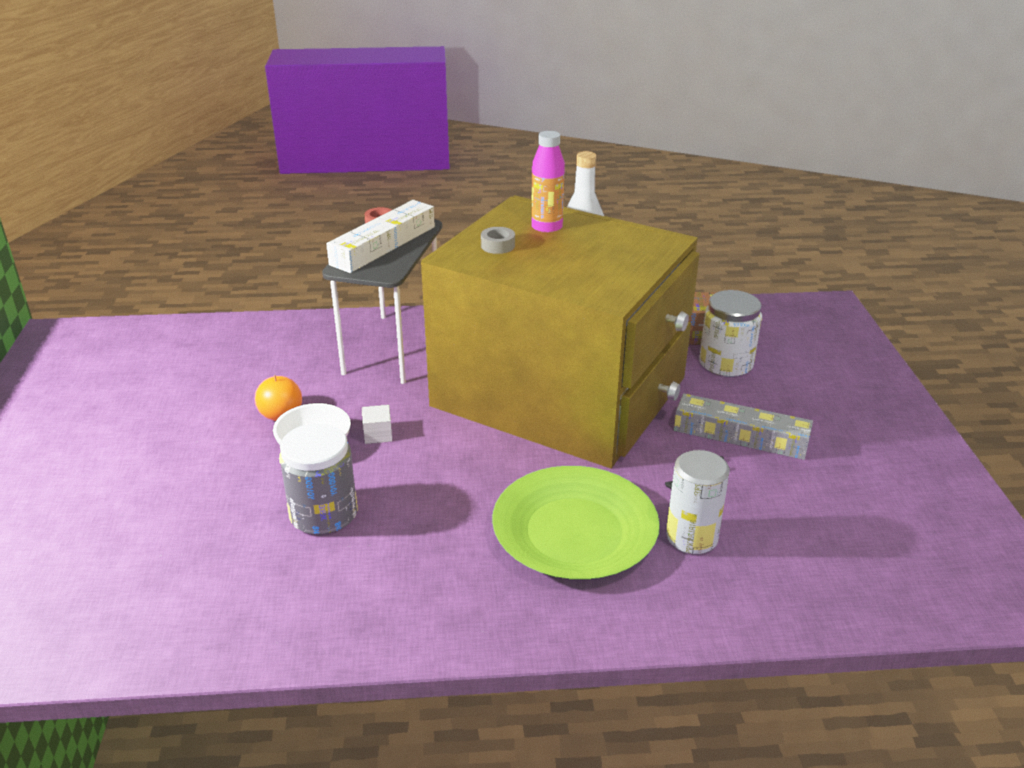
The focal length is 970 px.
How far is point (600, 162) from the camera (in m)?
4.571
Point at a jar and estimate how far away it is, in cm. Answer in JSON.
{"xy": [318, 478], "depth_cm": 120.6}
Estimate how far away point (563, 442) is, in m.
1.398
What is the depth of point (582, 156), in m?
1.550
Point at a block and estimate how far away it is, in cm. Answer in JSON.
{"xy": [377, 424], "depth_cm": 140.6}
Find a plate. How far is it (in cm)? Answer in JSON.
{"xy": [575, 522], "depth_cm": 127.9}
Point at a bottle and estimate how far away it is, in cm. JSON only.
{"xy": [548, 184], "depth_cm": 140.3}
